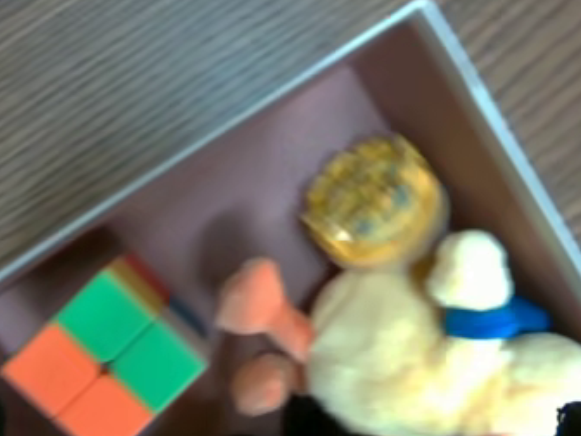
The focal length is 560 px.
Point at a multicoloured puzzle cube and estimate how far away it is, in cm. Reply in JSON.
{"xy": [109, 364], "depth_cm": 18.9}
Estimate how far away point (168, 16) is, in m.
0.235
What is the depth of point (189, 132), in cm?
24.0
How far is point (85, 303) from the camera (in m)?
0.188
